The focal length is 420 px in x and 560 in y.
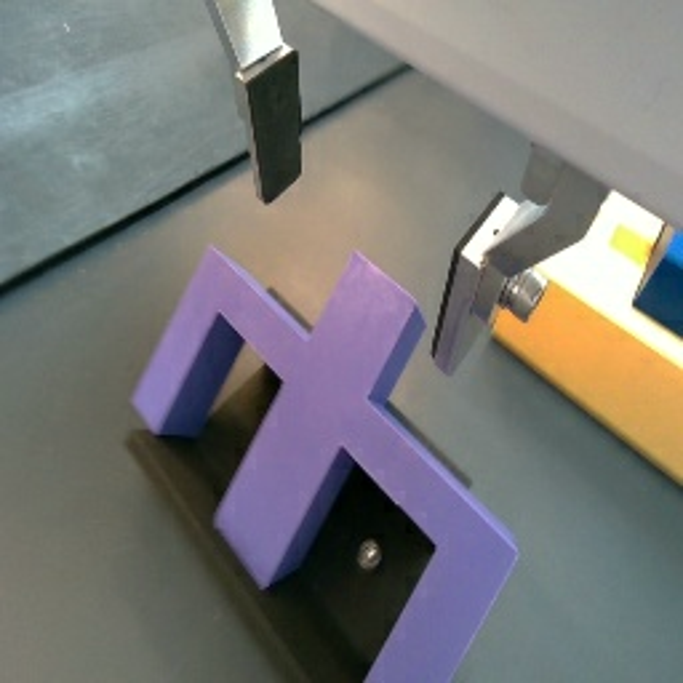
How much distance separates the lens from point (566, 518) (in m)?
0.218

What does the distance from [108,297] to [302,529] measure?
18.6cm

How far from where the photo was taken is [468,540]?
0.135 meters

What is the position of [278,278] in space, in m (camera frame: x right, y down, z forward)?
(-0.039, -0.033, 0.292)

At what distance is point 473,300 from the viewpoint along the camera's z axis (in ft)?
0.390

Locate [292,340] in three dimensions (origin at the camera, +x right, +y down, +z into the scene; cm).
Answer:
(-1.7, 0.0, 16.8)

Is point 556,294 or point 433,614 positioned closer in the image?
point 433,614

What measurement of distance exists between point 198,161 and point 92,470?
0.200 m

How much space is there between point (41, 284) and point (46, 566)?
147 millimetres

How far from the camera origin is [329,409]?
0.159 metres

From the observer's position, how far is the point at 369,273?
161 mm

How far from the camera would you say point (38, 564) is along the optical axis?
183mm

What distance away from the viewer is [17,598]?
176mm

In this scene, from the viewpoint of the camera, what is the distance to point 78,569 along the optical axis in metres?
0.184

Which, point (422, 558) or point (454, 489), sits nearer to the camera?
point (454, 489)

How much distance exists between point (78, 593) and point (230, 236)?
0.641 ft

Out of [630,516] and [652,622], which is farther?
[630,516]
